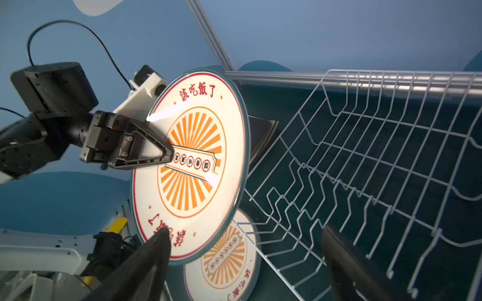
lateral move to align with the dish rack at 370,165:
right by 11.2 inches
fingers to the dish rack at 370,165 forward along the gripper's axis:
9.5 inches
